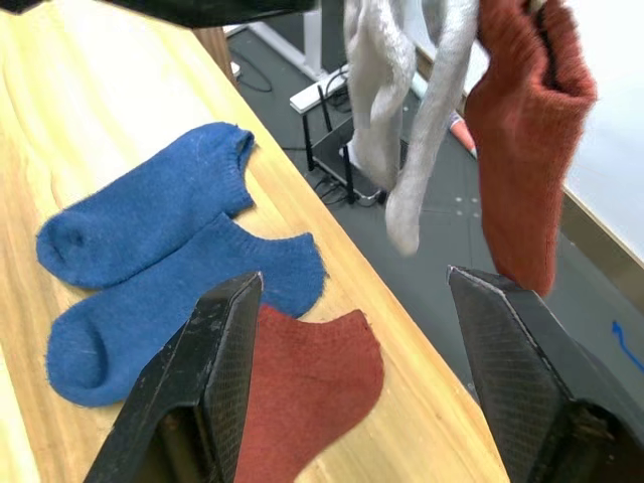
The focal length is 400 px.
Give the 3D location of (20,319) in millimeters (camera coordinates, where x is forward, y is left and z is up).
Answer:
(267, 209, -55)

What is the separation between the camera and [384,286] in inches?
11.32

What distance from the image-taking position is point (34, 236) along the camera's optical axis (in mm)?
296

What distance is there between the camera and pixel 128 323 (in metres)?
0.260

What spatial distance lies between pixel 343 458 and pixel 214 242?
0.169 meters

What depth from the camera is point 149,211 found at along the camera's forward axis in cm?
30.4

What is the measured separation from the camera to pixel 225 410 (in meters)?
0.069

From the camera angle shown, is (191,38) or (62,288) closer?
(62,288)

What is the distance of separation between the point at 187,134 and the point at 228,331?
0.974 ft

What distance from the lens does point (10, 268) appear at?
0.285 metres

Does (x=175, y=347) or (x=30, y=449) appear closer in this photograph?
(x=175, y=347)

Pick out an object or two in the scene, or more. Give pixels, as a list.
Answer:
- hanging red sock [524, 130]

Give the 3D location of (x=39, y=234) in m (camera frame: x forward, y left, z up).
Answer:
(0.275, 0.202, 0.004)

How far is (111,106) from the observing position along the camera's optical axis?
35.7 cm

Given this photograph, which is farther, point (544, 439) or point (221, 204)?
point (221, 204)

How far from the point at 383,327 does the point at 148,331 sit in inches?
6.30

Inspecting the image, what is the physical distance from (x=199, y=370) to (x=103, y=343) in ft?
0.742

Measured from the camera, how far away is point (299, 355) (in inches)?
9.96
